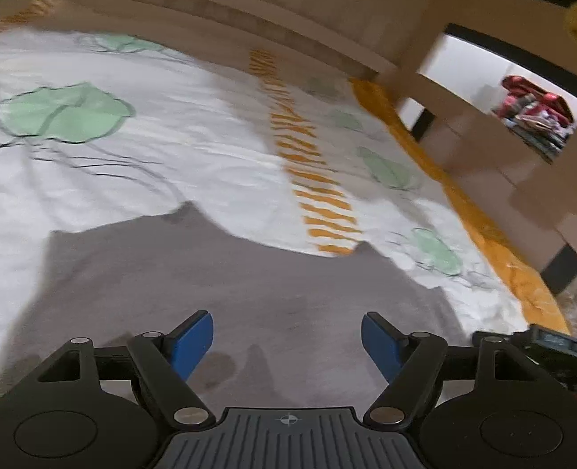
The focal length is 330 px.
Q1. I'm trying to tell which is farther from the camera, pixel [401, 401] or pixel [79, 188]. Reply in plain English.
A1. Comparing pixel [401, 401] with pixel [79, 188], the object at greater depth is pixel [79, 188].

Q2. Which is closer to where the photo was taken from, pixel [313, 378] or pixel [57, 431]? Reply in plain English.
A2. Between pixel [313, 378] and pixel [57, 431], the one closer to the camera is pixel [57, 431].

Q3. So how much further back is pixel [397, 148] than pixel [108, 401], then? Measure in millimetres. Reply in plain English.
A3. How much farther pixel [397, 148] is than pixel [108, 401] from the camera: 789 mm.

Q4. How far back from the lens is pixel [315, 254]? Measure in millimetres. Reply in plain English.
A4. The photo places pixel [315, 254] at a depth of 378 mm.

